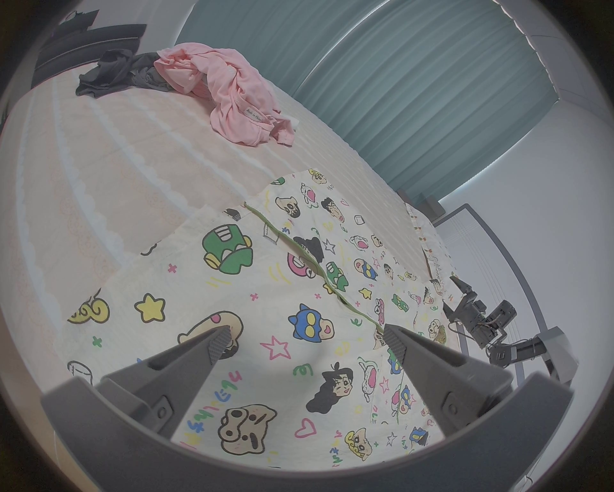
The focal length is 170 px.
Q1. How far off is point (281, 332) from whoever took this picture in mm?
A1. 145 mm

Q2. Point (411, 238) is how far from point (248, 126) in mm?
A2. 763 mm

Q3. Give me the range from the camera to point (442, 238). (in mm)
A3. 1067 mm

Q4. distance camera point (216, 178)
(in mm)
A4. 192 mm

